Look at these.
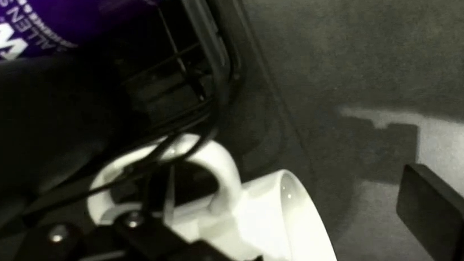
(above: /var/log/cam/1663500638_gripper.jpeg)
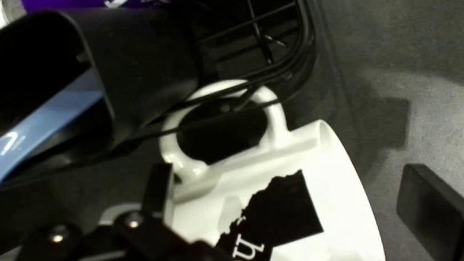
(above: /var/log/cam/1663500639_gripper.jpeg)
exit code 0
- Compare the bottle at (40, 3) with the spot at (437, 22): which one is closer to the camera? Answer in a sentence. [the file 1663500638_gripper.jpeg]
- The bottle at (40, 3) is nearer.
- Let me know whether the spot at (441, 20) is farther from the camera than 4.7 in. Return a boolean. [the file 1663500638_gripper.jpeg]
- true
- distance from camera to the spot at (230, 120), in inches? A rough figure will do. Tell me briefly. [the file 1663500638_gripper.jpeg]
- Maybe 10 in.
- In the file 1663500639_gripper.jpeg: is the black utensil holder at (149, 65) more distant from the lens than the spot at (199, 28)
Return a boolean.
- false
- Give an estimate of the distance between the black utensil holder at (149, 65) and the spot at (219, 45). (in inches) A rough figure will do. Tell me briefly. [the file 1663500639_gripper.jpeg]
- Approximately 3 in.
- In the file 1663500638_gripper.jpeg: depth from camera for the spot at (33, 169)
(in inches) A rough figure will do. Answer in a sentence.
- Its depth is about 5 in.
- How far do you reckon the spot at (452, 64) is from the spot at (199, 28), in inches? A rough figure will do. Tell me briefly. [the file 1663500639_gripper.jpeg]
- Around 6 in.
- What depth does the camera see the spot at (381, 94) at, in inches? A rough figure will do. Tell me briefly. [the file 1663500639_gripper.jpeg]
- Depth: 10 in.
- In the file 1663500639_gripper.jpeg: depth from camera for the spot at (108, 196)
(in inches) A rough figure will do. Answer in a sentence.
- The spot at (108, 196) sits about 13 in away.
